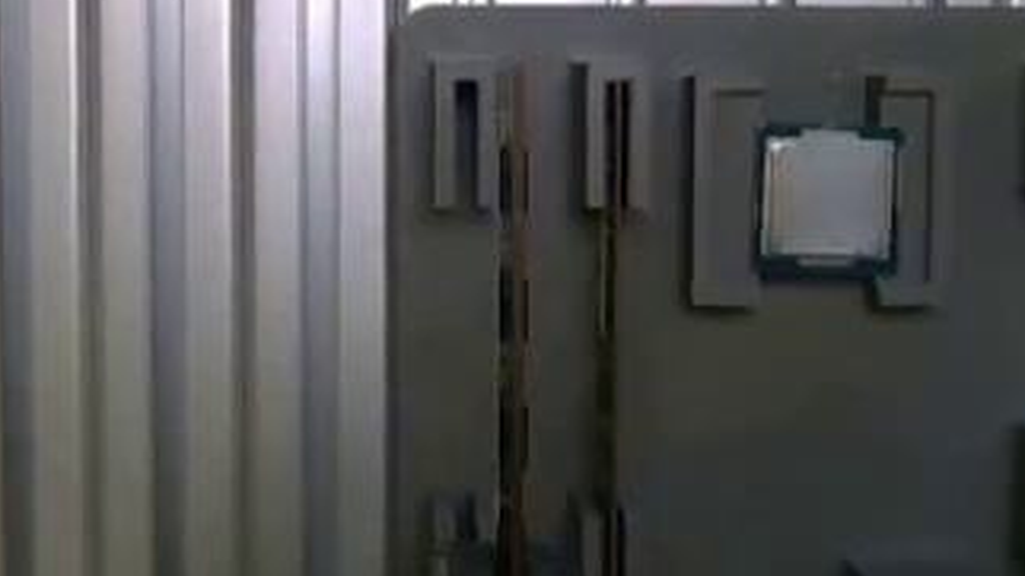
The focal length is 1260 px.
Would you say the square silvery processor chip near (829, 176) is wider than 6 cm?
no
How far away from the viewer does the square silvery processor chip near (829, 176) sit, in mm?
307 mm
